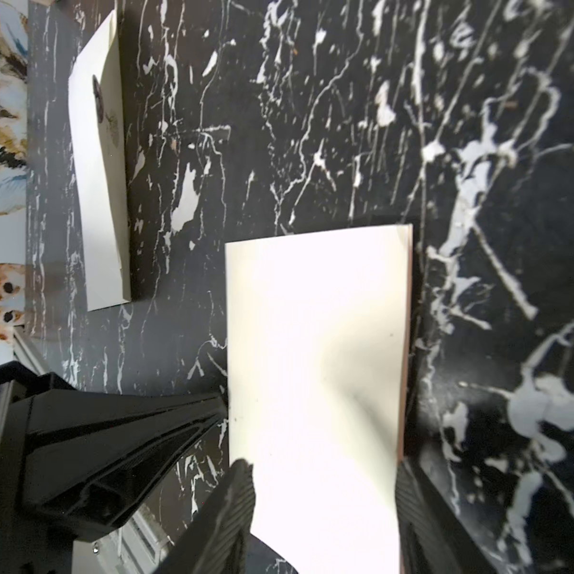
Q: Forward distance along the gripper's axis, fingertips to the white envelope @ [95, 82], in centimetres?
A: I'd say 16.9 cm.
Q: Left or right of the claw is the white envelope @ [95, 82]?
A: Left, no doubt.
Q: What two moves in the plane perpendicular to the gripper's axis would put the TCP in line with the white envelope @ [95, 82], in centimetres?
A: Shift 14.5 cm to the left and 10.7 cm up.
